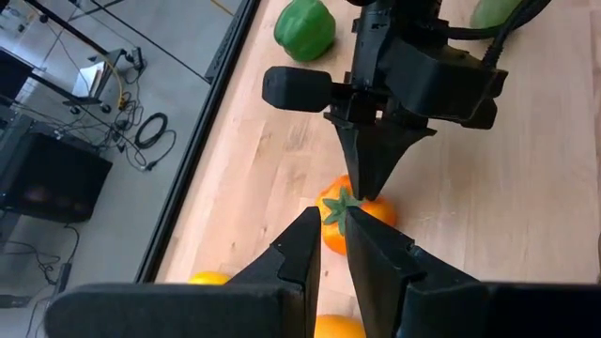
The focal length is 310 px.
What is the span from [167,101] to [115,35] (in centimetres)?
136.8

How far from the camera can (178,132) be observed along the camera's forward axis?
2.001 meters

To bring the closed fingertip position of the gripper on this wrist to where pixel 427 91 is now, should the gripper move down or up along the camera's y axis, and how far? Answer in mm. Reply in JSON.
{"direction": "up", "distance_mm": 64}

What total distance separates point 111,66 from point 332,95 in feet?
10.089

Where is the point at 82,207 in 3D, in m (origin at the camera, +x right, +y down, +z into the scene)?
(-1.523, 0.248, 2.079)

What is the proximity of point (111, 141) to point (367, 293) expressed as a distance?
2.772m

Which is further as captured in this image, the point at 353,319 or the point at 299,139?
the point at 299,139

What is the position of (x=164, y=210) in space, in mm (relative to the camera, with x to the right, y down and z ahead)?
(-214, 60, 471)

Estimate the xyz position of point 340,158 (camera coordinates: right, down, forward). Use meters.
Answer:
(0.047, -0.017, 0.382)

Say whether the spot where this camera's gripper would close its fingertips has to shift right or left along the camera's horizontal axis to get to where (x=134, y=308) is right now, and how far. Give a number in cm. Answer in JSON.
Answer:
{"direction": "left", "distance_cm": 3.0}

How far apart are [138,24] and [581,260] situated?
369.8 cm

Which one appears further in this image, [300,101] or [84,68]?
[84,68]

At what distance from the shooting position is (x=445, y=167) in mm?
319

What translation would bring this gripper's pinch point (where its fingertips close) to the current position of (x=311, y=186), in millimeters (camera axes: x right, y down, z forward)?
(1, -1, 276)

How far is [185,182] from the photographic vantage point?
490 mm

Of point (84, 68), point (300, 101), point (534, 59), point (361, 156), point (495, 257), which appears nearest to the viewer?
point (300, 101)

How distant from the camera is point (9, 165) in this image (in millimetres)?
1831

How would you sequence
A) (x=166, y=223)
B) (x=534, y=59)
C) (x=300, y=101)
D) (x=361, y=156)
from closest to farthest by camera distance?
(x=300, y=101) < (x=361, y=156) < (x=534, y=59) < (x=166, y=223)

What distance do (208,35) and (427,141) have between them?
7.926 feet

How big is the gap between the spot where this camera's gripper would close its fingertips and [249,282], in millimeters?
55

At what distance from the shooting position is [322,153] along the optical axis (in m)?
0.396

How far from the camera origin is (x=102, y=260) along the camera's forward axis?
1.864 meters

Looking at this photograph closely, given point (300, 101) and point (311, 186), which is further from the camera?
point (311, 186)

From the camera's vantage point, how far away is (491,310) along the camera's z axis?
1.37 inches

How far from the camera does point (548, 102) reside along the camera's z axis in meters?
0.296

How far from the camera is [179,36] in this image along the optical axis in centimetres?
253.8

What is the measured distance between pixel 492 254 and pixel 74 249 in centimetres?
252.1
